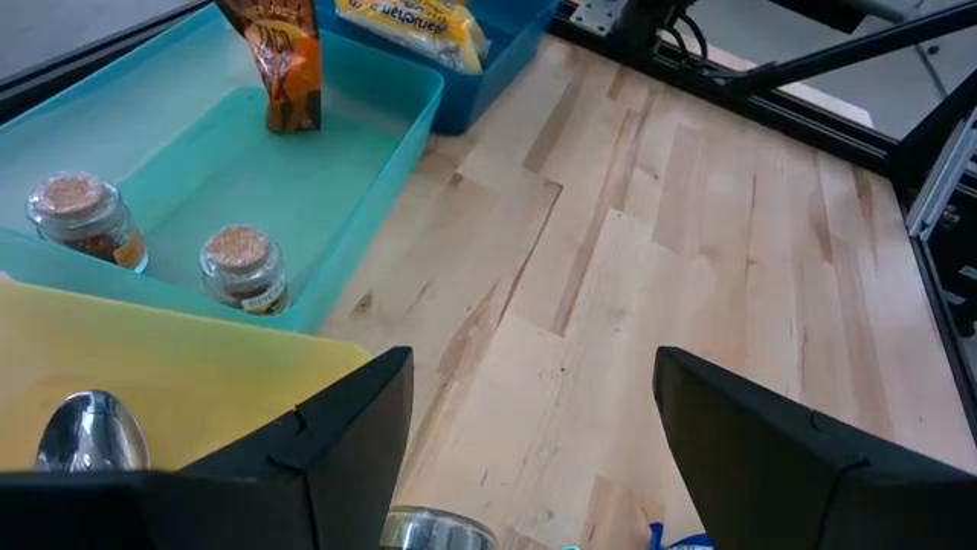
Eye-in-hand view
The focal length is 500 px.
**Question:** If a robot asked for the leftmost of the orange packet near [277, 25] and the spice jar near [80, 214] picked the orange packet near [277, 25], did it make a mistake?
**Answer:** yes

**Question:** If you swept your eyes down from the top edge of the picture, which of the orange packet near [277, 25] or the spice jar would you come to first?
**Answer:** the orange packet

**Question:** In the camera's image, would moving the orange packet near [277, 25] straight to the left head it toward the spice jar?
**Answer:** yes

